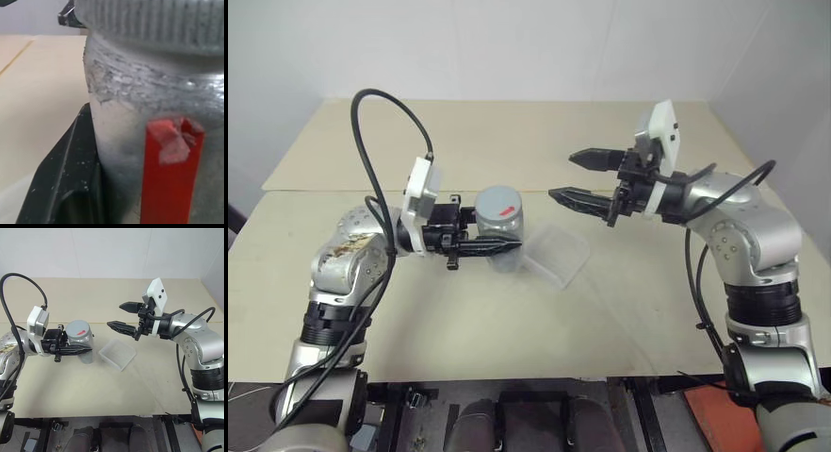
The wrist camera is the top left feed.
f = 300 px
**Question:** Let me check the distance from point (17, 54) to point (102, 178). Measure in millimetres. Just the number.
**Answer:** 555

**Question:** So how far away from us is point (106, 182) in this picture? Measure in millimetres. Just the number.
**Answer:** 68

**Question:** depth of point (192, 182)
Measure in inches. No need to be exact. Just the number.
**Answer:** 2

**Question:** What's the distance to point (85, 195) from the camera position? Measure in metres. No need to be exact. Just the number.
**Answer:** 0.06

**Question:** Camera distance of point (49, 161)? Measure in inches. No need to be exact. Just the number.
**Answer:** 3

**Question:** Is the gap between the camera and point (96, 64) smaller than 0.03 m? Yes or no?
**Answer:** no

